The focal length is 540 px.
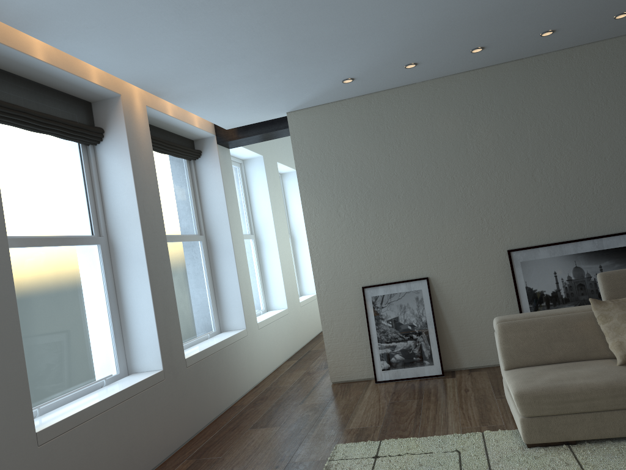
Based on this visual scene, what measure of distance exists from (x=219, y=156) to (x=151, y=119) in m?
1.23

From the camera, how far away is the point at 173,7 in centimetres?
322

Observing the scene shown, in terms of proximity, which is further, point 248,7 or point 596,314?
point 596,314

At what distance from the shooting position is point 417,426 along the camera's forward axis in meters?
4.10

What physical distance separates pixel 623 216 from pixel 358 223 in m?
2.56

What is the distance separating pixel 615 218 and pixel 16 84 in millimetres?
5263

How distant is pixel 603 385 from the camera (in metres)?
3.24

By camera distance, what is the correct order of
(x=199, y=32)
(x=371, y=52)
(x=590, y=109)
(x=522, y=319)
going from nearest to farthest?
(x=199, y=32) → (x=522, y=319) → (x=371, y=52) → (x=590, y=109)

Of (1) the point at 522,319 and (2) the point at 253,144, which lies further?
(2) the point at 253,144

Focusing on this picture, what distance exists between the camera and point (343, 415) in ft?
15.3

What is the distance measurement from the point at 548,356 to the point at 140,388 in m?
2.99

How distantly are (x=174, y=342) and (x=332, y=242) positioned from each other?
200cm

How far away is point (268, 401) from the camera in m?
5.55

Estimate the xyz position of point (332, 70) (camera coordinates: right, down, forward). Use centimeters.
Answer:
(17, -146, 482)

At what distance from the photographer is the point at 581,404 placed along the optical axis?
3.25 metres

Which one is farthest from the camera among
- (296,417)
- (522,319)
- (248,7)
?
(296,417)

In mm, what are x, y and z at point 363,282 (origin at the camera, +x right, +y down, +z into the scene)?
(538, 505, 5781)

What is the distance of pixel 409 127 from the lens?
18.6 feet

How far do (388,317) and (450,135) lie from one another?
6.52 ft

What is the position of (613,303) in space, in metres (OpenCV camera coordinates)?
(2.07, 0.47, 3.73)

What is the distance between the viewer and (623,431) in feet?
10.5

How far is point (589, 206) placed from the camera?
527 centimetres

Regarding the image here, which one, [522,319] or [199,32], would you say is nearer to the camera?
[199,32]
